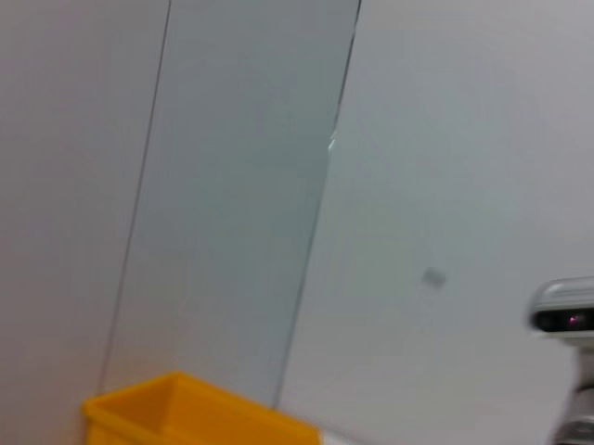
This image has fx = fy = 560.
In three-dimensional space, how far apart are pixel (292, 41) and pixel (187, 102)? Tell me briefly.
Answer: Close to 21cm.
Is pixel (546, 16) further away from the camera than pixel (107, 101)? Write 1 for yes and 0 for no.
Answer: 1
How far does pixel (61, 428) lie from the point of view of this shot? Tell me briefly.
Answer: That's 50cm.
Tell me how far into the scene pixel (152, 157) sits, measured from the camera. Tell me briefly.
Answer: Maybe 53cm.
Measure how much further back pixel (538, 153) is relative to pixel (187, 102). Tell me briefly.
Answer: Pixel (538, 153) is 19cm farther back.
